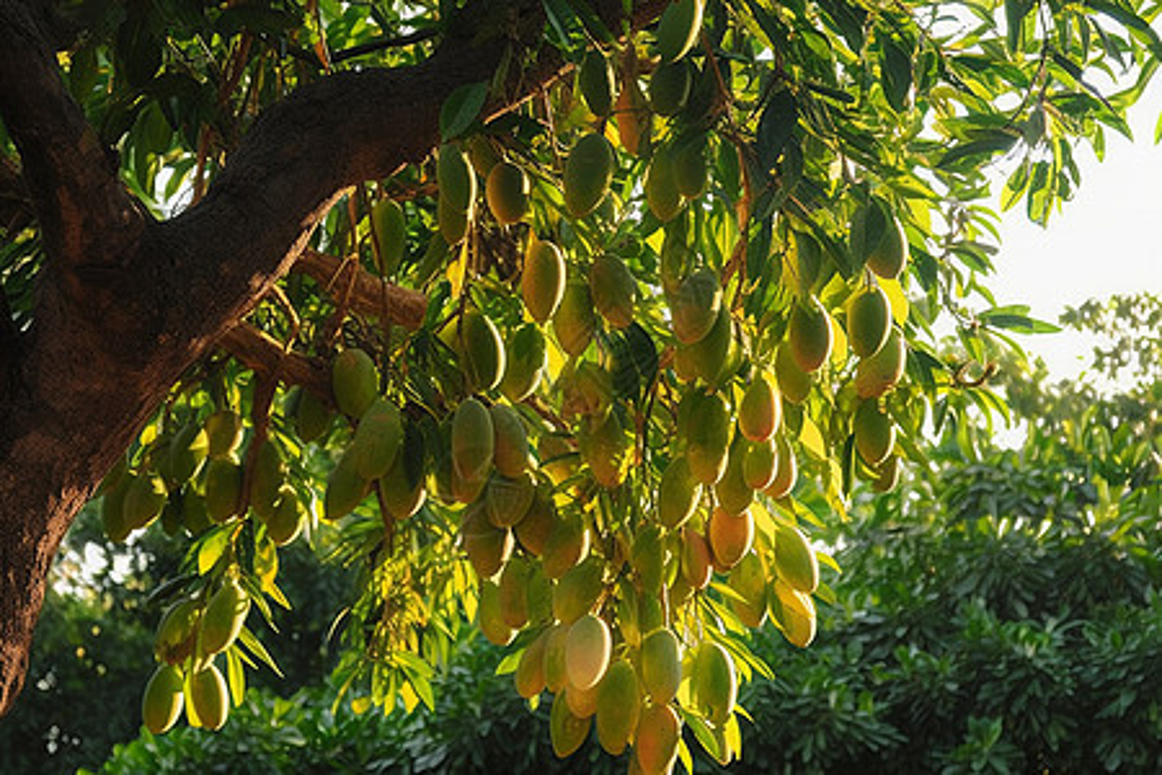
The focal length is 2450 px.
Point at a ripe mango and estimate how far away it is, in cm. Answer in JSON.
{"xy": [618, 706], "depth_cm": 285.0}
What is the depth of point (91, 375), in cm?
280.3
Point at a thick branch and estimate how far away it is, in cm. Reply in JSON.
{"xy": [365, 290], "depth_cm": 355.2}
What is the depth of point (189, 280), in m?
2.830
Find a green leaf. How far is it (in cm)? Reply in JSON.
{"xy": [775, 127], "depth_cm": 267.8}
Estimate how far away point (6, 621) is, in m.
2.760
